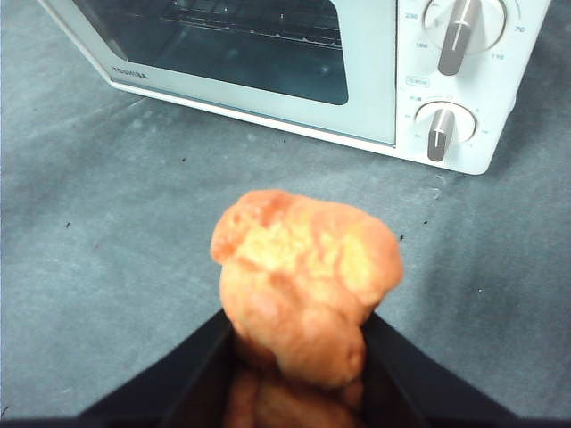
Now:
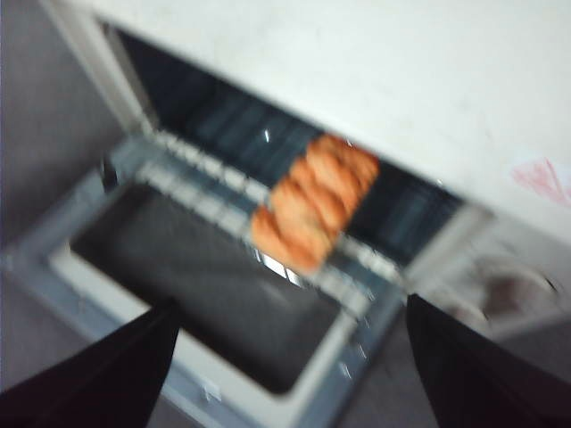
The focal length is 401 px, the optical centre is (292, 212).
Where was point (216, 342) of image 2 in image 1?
hidden
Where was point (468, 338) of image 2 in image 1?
on the gripper
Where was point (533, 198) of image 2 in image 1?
out of view
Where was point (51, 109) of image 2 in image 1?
[45, 90]
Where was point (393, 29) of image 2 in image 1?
out of view
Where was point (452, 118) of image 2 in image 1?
out of view
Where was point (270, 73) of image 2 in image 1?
out of view
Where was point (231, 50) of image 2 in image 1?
out of view
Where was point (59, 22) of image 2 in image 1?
out of view
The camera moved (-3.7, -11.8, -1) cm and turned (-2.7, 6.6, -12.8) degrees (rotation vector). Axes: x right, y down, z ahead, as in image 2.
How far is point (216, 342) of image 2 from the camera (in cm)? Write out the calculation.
In image 1: hidden, so can't triangulate
Depth by eye ≈ 33.6 cm
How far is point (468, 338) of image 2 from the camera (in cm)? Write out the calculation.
In image 1: it moves with the camera, so can't triangulate
Depth by eye ≈ 9.3 cm
